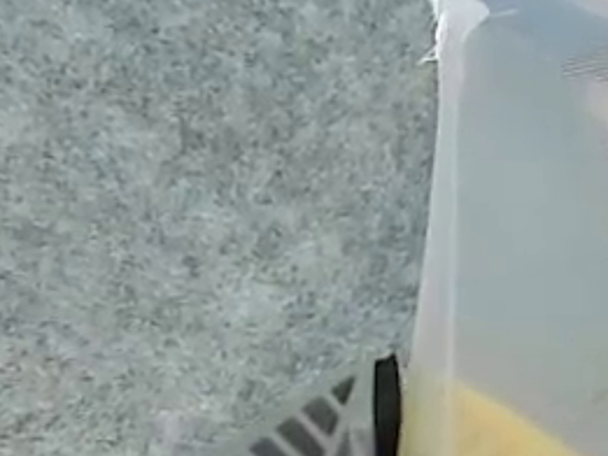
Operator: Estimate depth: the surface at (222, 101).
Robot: The depth is 10.3 inches.
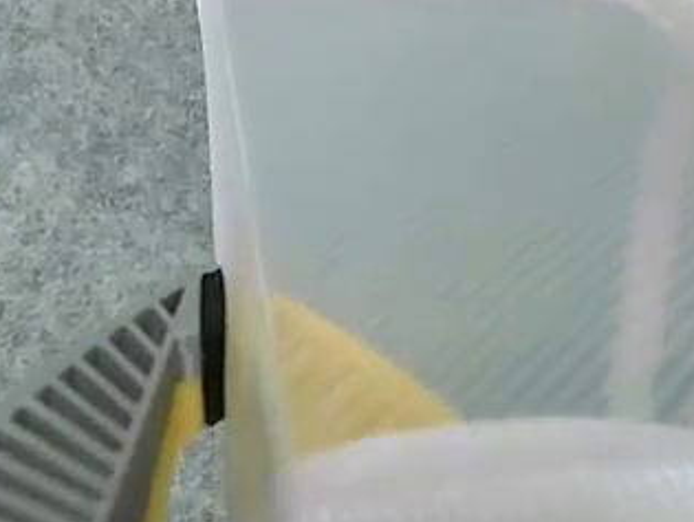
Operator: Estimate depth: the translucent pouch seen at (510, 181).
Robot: The depth is 7.8 inches.
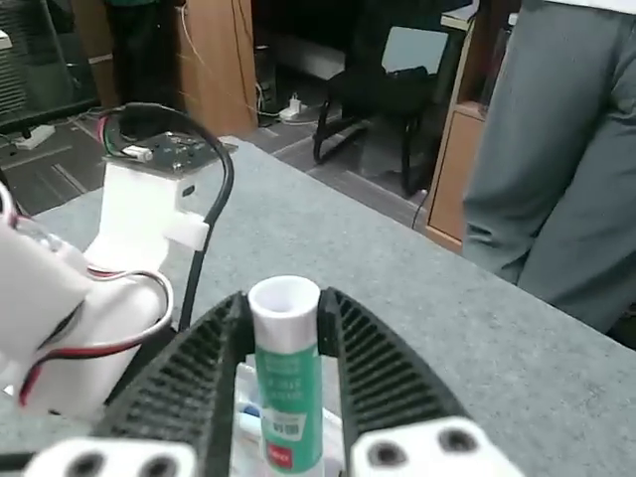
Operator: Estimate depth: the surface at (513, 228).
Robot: The depth is 35.8 inches.
